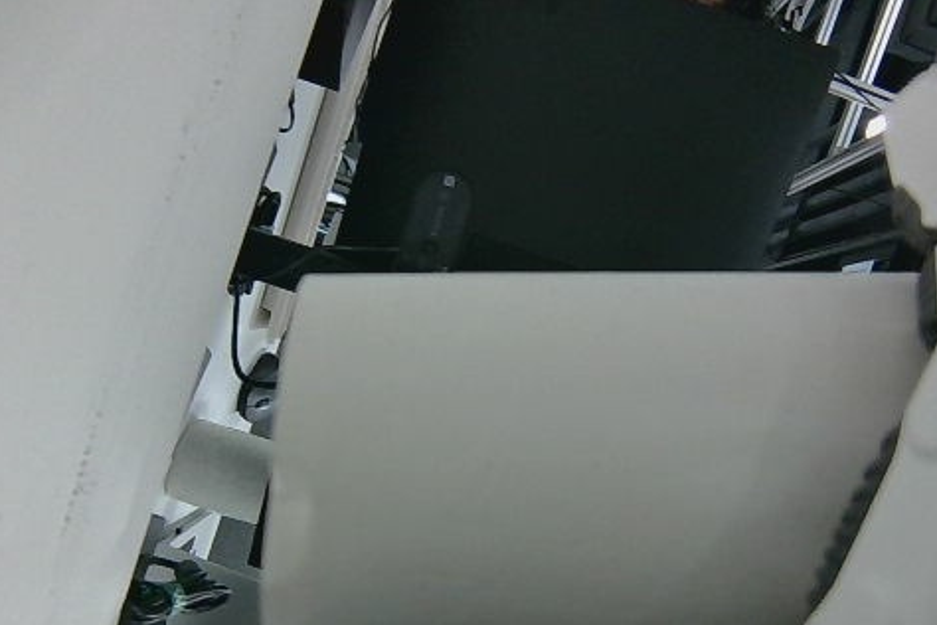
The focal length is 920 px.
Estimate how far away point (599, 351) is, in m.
0.116
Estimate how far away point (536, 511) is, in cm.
11.4
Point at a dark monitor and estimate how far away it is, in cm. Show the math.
Pixel: (619, 123)
Edge pixels: (369, 84), (790, 174)
Size in the image = √((790 - 369)² + (174 - 84)²) = 431 px
Actual size ≈ 32.1 cm
Depth = focal length × actual size / size in the image = 920 × 32.1 / 431 = 68.5 cm
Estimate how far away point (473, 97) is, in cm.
67.8
